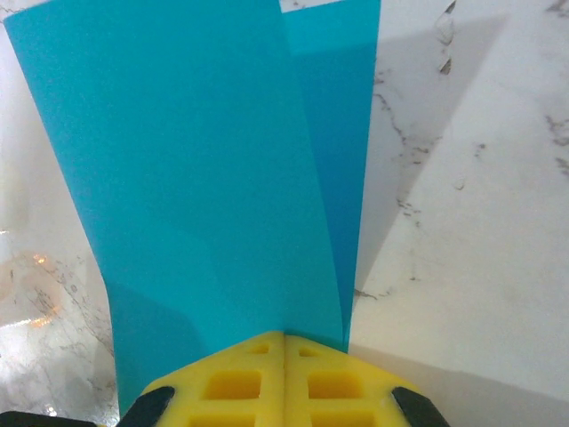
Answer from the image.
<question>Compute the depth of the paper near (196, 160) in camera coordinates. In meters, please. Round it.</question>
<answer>About 0.09 metres</answer>
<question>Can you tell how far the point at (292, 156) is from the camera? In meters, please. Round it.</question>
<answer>About 0.08 metres</answer>
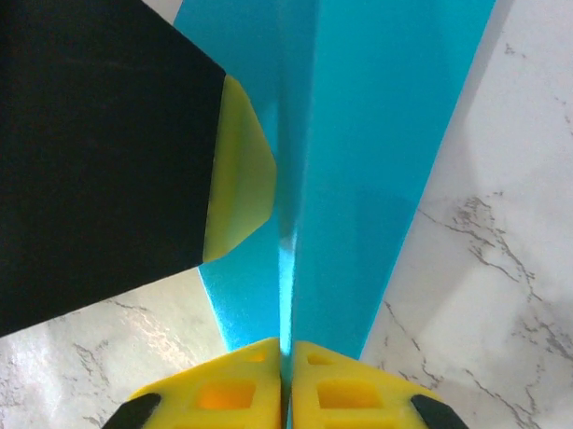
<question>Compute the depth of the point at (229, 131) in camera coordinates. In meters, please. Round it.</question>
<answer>About 0.07 metres</answer>
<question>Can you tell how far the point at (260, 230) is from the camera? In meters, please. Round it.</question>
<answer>About 0.11 metres</answer>
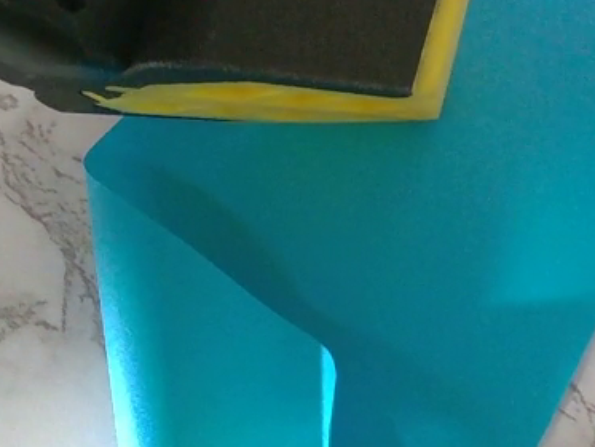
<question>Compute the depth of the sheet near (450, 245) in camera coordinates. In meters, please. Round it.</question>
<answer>About 0.11 metres</answer>
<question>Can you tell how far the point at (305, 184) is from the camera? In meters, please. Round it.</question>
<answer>About 0.12 metres</answer>
